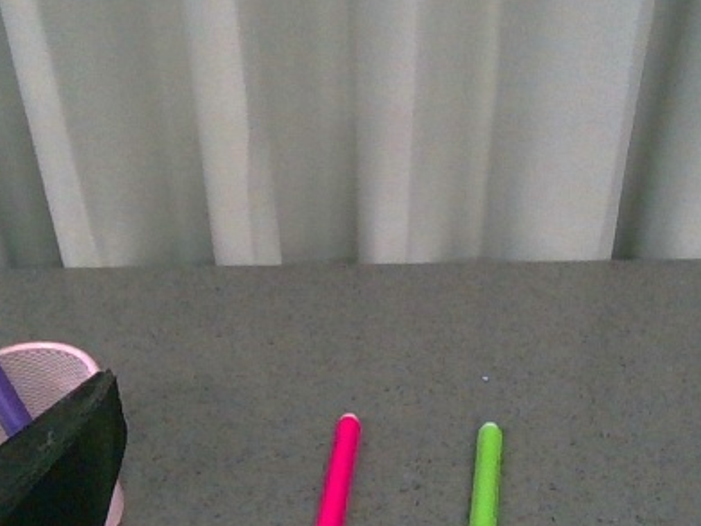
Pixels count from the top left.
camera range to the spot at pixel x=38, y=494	7.8 cm
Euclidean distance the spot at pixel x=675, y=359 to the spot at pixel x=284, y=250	35.6 cm
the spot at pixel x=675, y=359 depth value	55.2 cm
